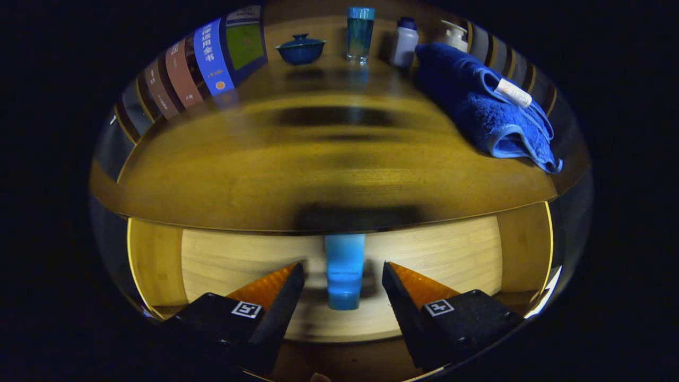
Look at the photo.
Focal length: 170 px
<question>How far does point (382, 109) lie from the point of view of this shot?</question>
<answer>roughly 11.7 centimetres</answer>
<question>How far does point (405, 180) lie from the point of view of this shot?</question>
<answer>roughly 8.9 centimetres</answer>
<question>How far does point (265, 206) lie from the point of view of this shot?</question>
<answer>roughly 8.0 centimetres</answer>
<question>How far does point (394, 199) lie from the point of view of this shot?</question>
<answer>roughly 8.4 centimetres</answer>
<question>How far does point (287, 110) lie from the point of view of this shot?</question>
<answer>roughly 11.5 centimetres</answer>
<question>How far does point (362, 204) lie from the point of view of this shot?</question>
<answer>roughly 8.2 centimetres</answer>
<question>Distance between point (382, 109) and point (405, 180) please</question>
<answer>roughly 7.5 centimetres</answer>
